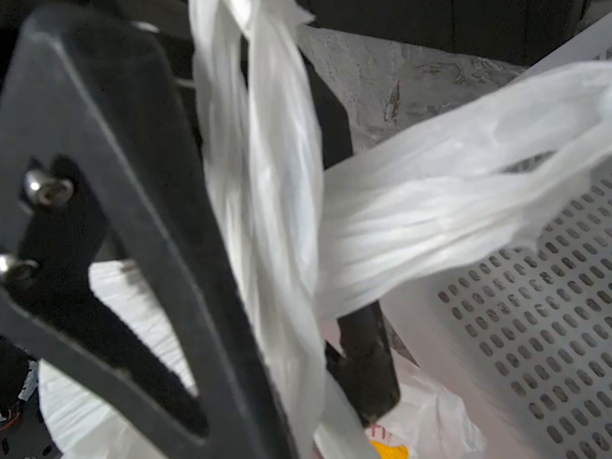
In this photo, of the spot at (580, 419) and the spot at (135, 243), the one closer to the camera is the spot at (135, 243).
Depth-wise, of the spot at (548, 268) and the spot at (436, 68), the nearer is the spot at (548, 268).
As the crow flies, the spot at (56, 421) to the spot at (473, 67) is 0.47 metres.
Of the two, the spot at (445, 234) and the spot at (56, 421), the farther is the spot at (56, 421).
The depth of the spot at (473, 67) is 0.48 metres.
